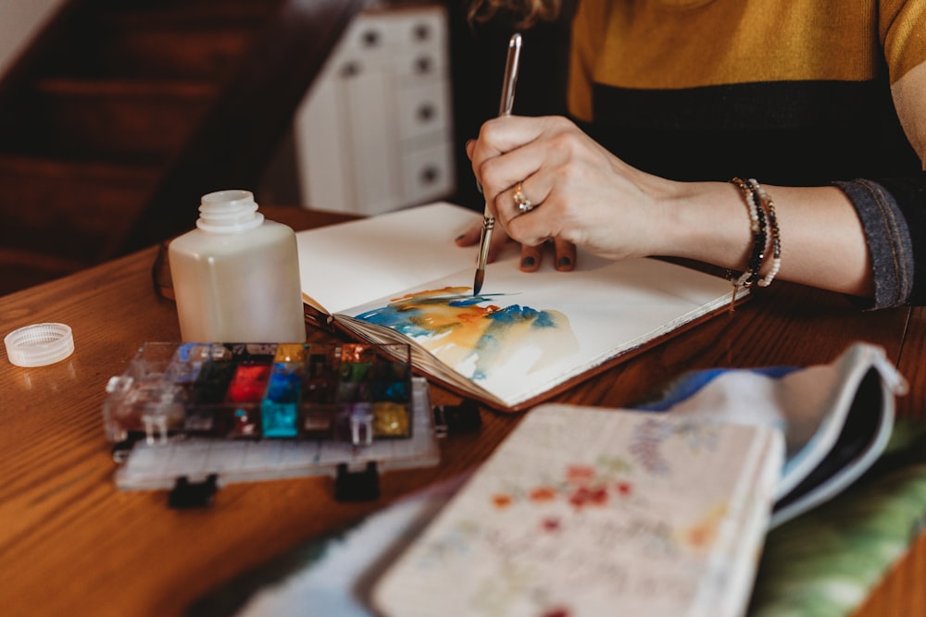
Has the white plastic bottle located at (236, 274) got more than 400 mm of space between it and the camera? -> yes
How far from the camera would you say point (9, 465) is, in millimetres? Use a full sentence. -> The camera is separated from point (9, 465) by 553 mm.
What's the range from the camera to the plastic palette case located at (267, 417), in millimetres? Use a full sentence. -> Relative to the camera, the plastic palette case located at (267, 417) sits at a depth of 534 mm.
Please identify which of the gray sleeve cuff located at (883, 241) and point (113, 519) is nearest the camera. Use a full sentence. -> Checking the gray sleeve cuff located at (883, 241) against point (113, 519), the one with less depth is point (113, 519).
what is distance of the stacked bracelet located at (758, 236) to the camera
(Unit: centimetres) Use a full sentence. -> The stacked bracelet located at (758, 236) lies at roughly 65.5 cm from the camera.
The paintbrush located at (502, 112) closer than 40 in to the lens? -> yes
